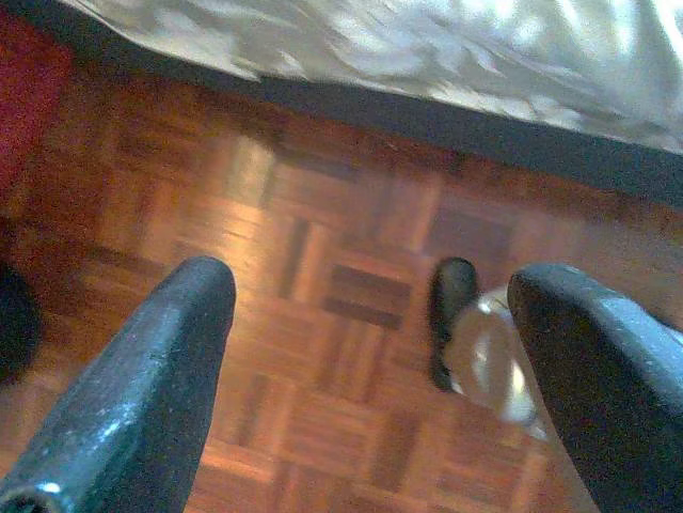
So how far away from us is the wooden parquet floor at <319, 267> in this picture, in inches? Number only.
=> 26.4
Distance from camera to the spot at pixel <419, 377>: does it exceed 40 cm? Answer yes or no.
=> Yes.
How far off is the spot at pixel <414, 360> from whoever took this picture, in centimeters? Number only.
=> 67.7
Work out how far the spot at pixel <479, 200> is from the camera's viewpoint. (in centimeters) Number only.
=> 66.5
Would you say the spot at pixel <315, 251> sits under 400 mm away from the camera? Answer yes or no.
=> No.
